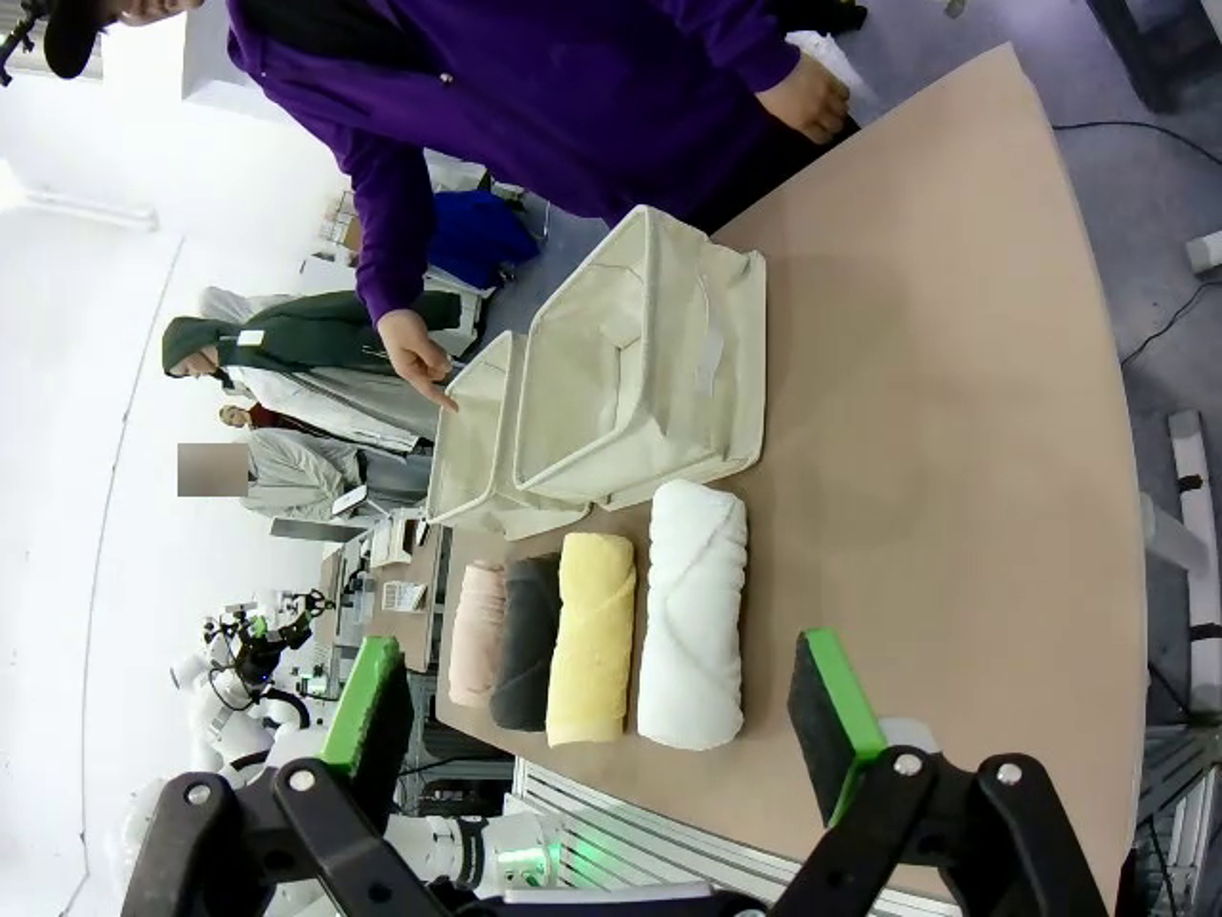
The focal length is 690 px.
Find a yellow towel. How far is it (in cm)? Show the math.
Location: (587, 692)
Edge pixels: (583, 741), (602, 535)
Span in the image = sqrt((602 - 583)^2 + (741 - 535)^2) = 207 px
Physical span: about 20.9 cm
Distance = focal length * physical span / span in the image = 690 * 20.9 / 207 = 69.7 cm
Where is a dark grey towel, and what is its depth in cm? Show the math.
Location: (531, 581)
Edge pixels: (516, 728), (537, 559)
Span in the image = sqrt((537 - 516)^2 + (728 - 559)^2) = 170 px
Physical span: about 20.6 cm
Distance = focal length * physical span / span in the image = 690 * 20.6 / 170 = 83.6 cm
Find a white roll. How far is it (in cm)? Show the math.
Location: (690, 705)
Edge pixels: (689, 749), (695, 484)
Span in the image = sqrt((695 - 689)^2 + (749 - 484)^2) = 265 px
Physical span: about 21.2 cm
Distance = focal length * physical span / span in the image = 690 * 21.2 / 265 = 55.2 cm
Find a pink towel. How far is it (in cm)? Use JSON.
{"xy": [482, 602], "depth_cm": 97.9}
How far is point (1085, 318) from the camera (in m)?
0.343
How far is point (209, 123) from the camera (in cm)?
376.3
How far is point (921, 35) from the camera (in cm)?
154.3
